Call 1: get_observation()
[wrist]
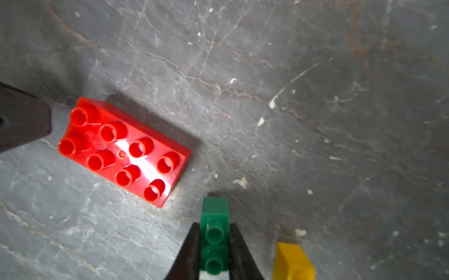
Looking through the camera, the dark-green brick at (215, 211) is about 86 millimeters away.
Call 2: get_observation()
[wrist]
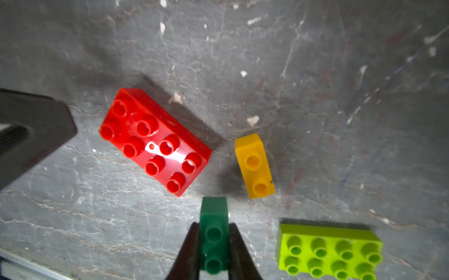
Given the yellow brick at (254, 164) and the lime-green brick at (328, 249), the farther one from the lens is the lime-green brick.
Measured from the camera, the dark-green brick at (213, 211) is 86 millimeters away.
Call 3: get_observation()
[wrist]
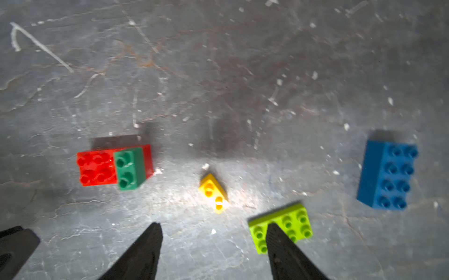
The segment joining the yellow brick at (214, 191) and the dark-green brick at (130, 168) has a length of 77 millimeters.
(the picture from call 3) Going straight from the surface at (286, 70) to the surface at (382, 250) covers 226 millimeters.
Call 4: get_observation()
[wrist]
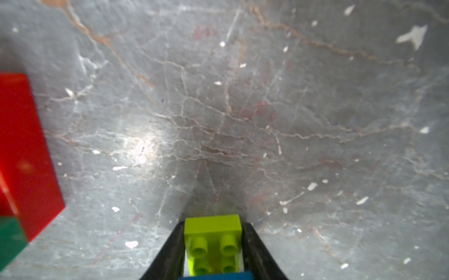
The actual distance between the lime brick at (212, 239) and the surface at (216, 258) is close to 13 millimeters.
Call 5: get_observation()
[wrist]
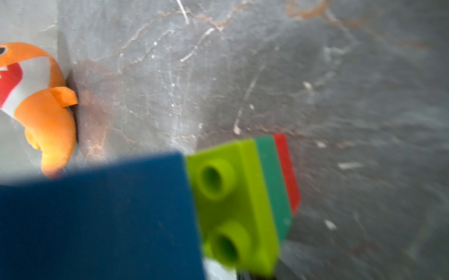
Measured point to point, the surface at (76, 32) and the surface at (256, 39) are 318 millimeters apart.
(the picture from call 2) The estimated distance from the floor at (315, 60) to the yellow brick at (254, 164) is 66 millimeters.
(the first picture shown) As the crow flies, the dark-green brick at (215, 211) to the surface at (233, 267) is 25 millimeters.
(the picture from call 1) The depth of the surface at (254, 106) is 100 millimeters.
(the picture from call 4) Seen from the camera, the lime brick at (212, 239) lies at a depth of 86 millimeters.
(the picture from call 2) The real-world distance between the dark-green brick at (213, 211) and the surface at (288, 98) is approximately 76 millimeters.
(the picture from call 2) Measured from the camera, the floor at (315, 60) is 90 millimeters away.
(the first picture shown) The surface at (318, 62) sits 97 millimeters from the camera.
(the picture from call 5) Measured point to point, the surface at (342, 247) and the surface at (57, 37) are 521 millimeters apart.
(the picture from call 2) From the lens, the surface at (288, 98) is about 97 millimeters away.
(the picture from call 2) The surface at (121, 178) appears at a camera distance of 127 millimeters.
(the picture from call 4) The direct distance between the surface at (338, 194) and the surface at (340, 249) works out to 51 millimeters.
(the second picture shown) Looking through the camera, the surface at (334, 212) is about 113 millimeters away.
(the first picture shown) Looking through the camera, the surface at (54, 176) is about 106 millimeters away.
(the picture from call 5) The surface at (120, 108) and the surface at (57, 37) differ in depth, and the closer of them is the surface at (120, 108).
